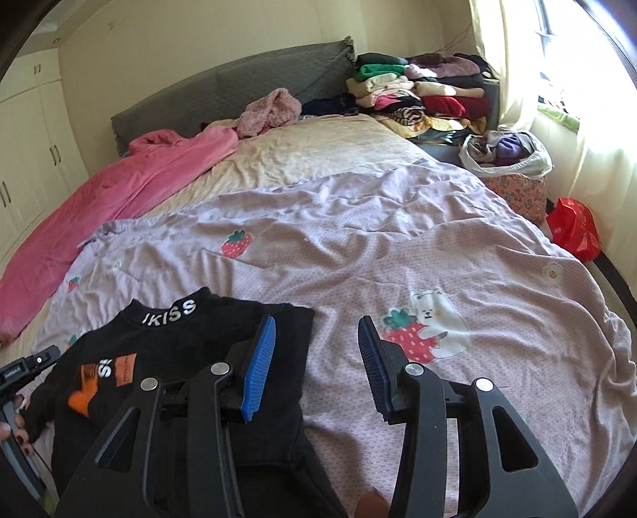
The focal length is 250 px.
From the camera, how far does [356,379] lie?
8.01 inches

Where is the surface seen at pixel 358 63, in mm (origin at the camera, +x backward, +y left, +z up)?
(-1250, -287, 1361)

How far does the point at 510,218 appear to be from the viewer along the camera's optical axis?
32.2 centimetres

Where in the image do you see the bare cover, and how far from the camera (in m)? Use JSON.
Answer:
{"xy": [398, 239], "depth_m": 0.325}

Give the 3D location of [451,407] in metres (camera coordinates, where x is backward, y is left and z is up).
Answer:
(-0.062, -0.045, -0.049)

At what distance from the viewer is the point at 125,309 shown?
28.7 centimetres

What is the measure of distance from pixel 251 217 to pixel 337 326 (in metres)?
0.278

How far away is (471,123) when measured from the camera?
3.782 ft

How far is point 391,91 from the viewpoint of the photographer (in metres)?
1.162

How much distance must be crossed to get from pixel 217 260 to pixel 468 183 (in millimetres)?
514

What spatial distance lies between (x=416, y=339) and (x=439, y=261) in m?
0.116

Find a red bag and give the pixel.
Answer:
(573,227)

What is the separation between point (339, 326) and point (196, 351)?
0.162m

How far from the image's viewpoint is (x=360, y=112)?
1341 mm

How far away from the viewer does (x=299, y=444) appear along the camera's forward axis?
0.499 ft

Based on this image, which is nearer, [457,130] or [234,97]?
[457,130]

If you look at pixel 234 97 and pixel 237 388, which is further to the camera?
pixel 234 97

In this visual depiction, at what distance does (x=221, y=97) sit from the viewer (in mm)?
1468

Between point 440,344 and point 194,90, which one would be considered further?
point 194,90

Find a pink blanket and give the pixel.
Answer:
[100, 199]
